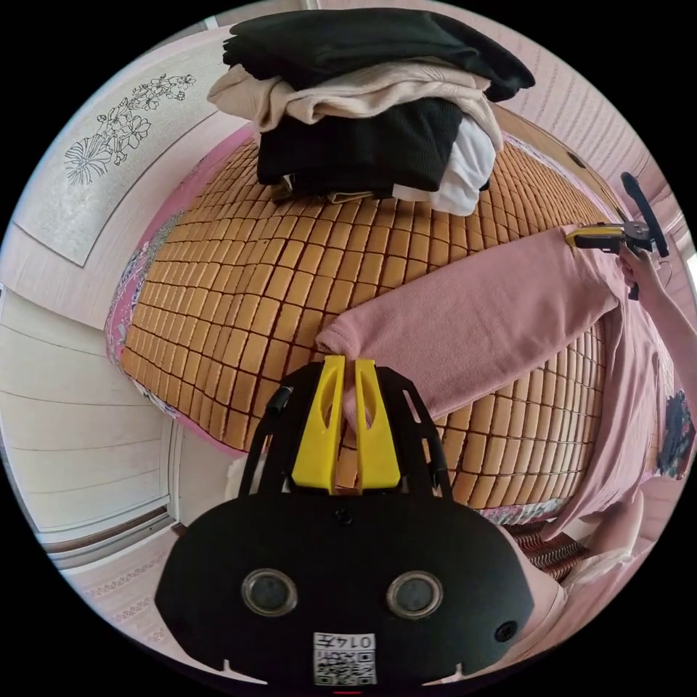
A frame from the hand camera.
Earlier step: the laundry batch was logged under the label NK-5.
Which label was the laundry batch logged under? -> The laundry batch was logged under the label NK-5.
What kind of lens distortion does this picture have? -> Round fisheye distortion
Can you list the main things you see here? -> There is a stack of folded fabric items, a pink garment, a tiled mat, and two grippers with yellow tips.
what depth is the point at 494,319 at
Answer in cm. Just the number. -> 16.2
Distance, the point at 254,469 to the point at 494,319? Answer in cm. Just the number. -> 20.9
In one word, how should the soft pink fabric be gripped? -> Gently
